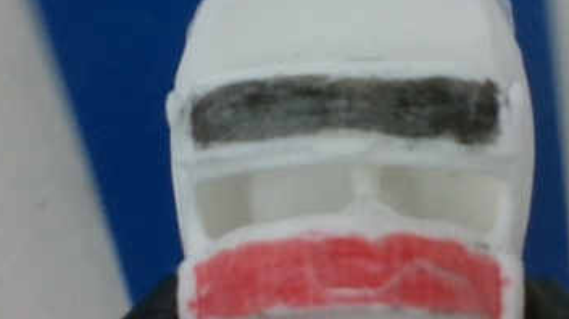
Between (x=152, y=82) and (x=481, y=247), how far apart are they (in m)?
0.08

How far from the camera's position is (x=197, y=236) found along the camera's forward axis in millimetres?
111

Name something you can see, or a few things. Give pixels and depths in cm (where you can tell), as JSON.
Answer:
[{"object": "shoe", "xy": [345, 179], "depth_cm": 10.3}, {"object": "mat", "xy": [121, 16]}]

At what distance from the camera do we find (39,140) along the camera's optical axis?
0.16m

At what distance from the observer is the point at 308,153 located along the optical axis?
0.10m

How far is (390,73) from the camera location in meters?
0.10

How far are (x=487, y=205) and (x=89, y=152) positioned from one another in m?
0.09

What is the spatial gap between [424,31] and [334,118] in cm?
1.9

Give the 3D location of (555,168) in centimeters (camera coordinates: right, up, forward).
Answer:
(6.4, -0.2, 17.0)

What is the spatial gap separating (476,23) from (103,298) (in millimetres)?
109

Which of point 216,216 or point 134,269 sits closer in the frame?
point 216,216

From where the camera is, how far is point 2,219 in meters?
0.16

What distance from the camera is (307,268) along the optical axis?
0.316 feet

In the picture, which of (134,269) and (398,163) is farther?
(134,269)

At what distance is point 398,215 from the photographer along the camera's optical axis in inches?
3.93

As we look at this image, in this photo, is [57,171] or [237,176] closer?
[237,176]

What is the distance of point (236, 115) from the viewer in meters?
0.10

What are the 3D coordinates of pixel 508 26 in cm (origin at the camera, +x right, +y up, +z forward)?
(4.7, 2.8, 15.0)
